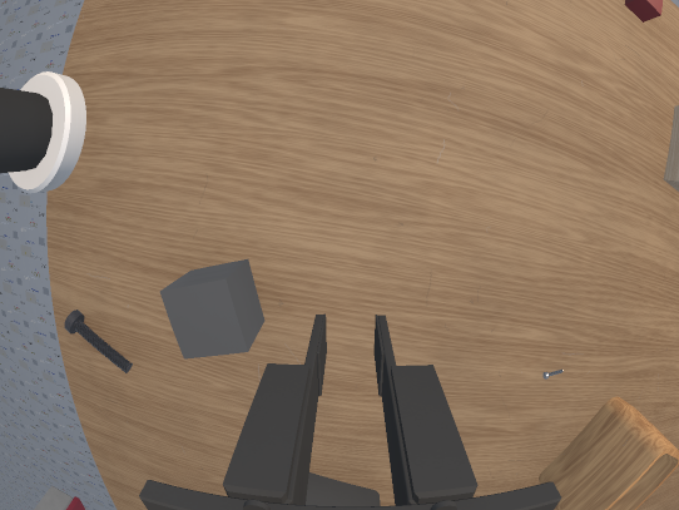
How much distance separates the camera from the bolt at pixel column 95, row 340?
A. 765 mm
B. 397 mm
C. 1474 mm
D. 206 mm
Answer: D
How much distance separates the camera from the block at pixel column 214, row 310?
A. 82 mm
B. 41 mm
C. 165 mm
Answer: C
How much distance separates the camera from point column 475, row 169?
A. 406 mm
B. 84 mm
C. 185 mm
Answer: C
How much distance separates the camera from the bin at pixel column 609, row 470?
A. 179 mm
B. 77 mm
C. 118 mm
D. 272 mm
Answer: A
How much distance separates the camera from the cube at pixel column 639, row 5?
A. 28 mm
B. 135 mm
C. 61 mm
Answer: B
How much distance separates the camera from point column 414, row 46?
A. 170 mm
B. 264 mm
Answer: A
